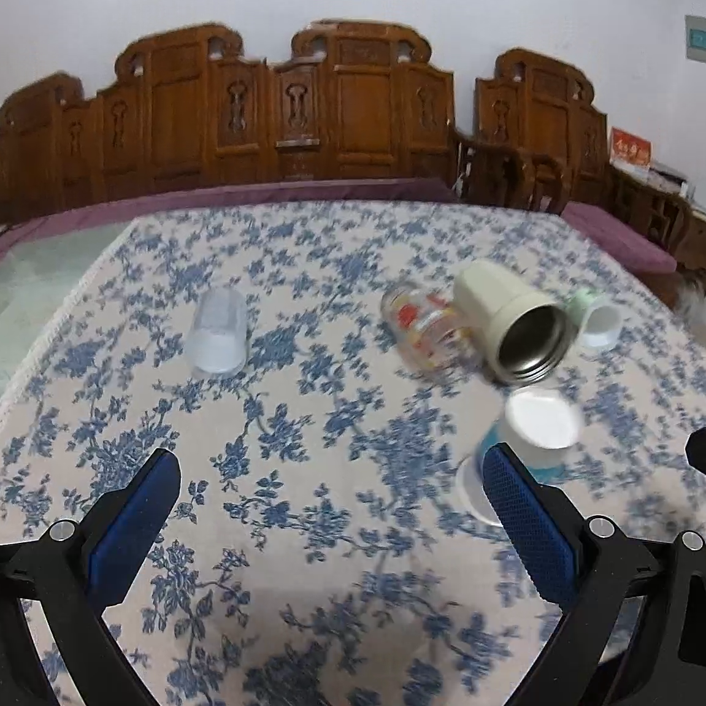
Q1. Is it accurate to tell a viewer of this photo that the small white-green cup at (595, 319) sits on the left side of the frosted plastic cup at (219, 332)?
A1. no

Q2. Suppose I mirror this picture across its horizontal axis. Would the small white-green cup at (595, 319) then appear on the right or left?
A2. right

Q3. Suppose the image is cut down the middle and the two halves trade places. Would the frosted plastic cup at (219, 332) then sit in the left-hand half?
A3. no

